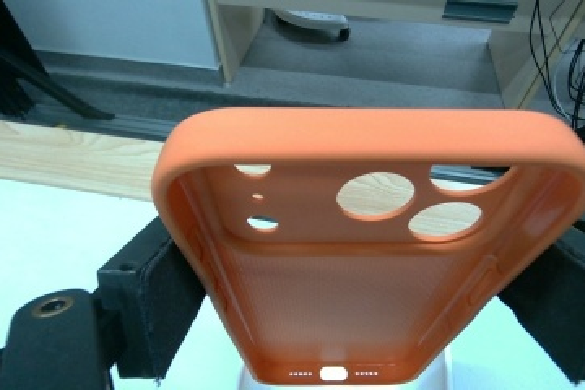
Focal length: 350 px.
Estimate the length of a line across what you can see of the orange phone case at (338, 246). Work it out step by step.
Actual size ≈ 7.1 cm
Opposite edges: (179, 246), (548, 246)
Size in the image = 548 − 179 = 369 px
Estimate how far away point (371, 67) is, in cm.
157.4
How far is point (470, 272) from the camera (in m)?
0.09
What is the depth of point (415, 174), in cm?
6.5
